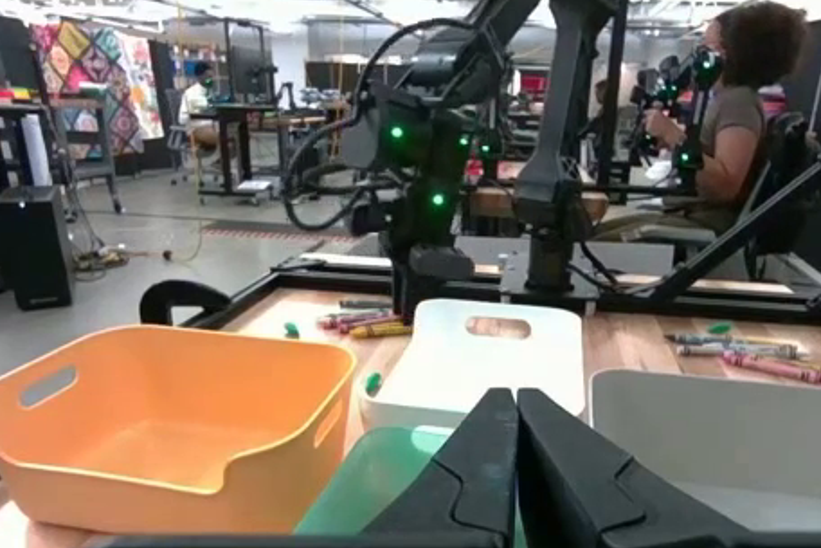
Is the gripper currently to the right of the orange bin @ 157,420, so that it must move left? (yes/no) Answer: Yes.
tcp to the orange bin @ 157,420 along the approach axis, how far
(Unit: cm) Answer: 29.9 cm.
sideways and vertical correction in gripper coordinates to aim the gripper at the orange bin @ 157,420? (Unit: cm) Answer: Left: 25.0 cm; down: 17.4 cm.
